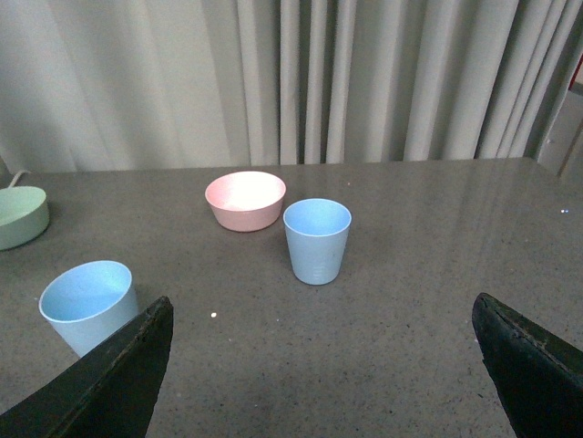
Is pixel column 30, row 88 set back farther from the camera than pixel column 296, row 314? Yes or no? yes
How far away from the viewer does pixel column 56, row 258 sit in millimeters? 487 mm
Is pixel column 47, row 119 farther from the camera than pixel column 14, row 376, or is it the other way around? pixel column 47, row 119
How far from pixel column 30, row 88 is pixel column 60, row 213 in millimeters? 246 mm
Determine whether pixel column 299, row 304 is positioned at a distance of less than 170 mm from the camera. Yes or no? no
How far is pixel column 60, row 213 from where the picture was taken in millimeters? 584 mm
